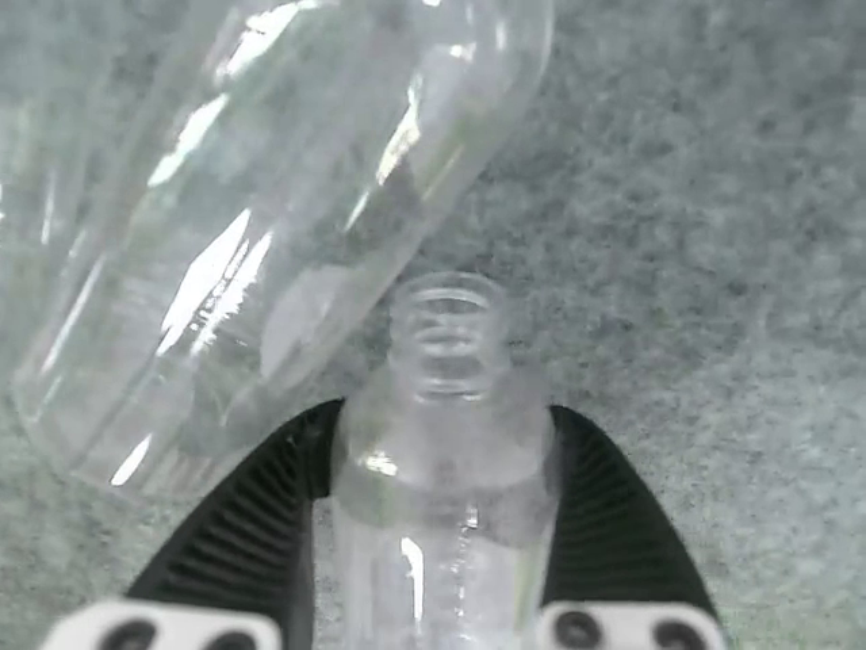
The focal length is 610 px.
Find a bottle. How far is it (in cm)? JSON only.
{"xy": [447, 480], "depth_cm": 11.4}
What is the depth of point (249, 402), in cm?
12.6
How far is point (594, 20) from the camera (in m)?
0.098
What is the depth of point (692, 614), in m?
0.077
